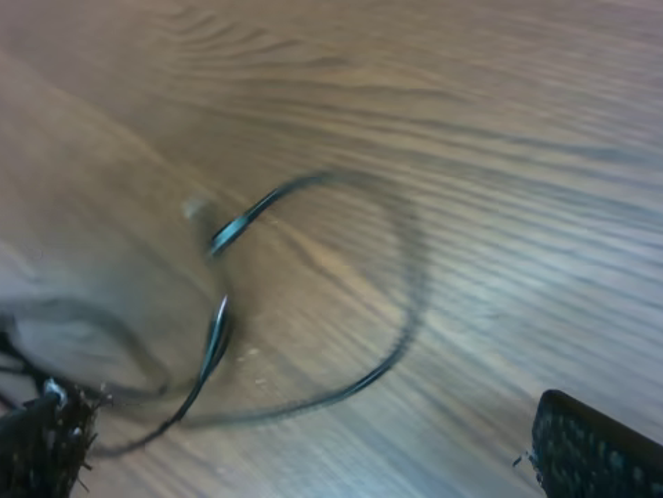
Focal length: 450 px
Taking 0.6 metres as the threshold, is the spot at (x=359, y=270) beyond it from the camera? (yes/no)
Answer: no
